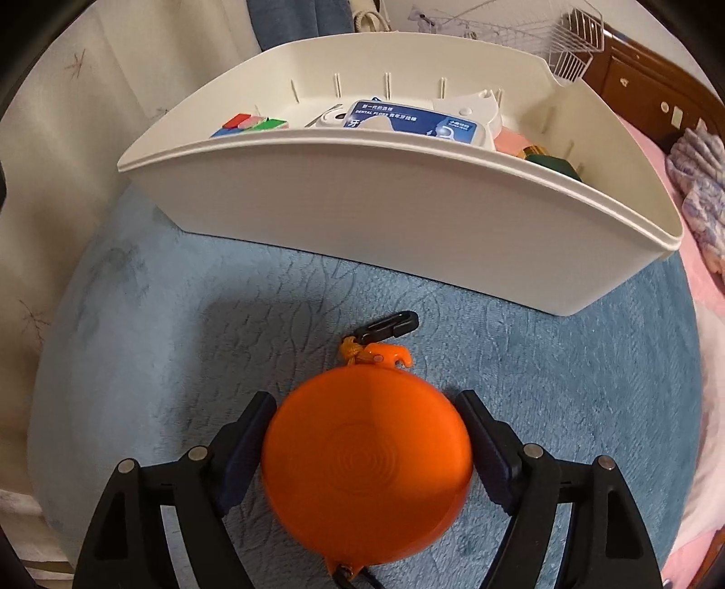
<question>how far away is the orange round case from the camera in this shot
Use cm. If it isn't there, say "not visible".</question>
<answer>around 7.5 centimeters</answer>
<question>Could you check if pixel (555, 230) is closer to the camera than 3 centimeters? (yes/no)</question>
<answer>no</answer>
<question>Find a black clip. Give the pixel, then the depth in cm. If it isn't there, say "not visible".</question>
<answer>(390, 324), 12.4 centimeters</answer>
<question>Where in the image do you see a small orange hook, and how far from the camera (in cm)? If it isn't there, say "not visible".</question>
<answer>(385, 355), 11.0 centimeters</answer>
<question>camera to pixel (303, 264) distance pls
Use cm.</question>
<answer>around 14.9 centimeters</answer>
